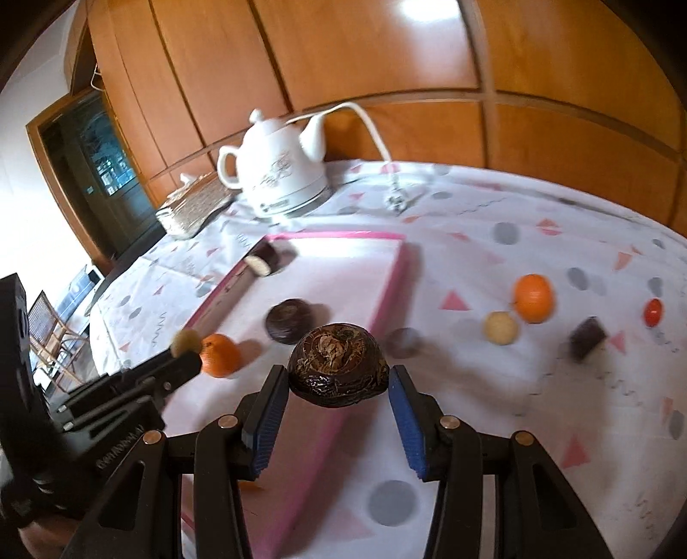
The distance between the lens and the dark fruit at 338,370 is 0.112 meters.
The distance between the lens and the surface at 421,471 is 0.065 meters.
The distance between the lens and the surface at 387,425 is 0.162 meters.
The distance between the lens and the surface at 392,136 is 0.399 meters.
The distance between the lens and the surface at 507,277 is 0.223 meters.
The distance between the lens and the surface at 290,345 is 0.230 meters.
